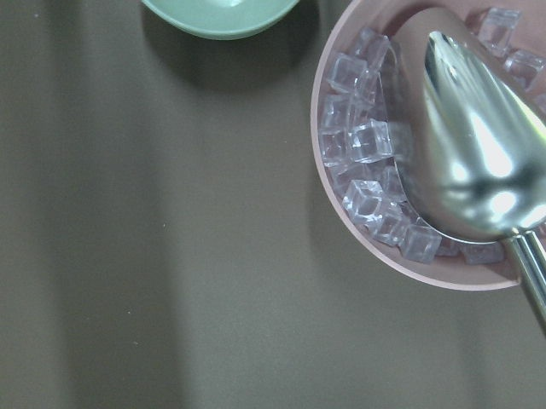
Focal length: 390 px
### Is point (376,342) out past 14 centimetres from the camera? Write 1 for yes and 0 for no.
1

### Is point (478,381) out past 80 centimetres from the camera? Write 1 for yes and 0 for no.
0

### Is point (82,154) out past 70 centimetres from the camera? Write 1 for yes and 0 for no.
0

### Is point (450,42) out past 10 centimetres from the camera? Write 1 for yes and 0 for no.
1

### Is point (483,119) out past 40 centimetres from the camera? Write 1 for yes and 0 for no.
0

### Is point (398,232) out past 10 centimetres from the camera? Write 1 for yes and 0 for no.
1

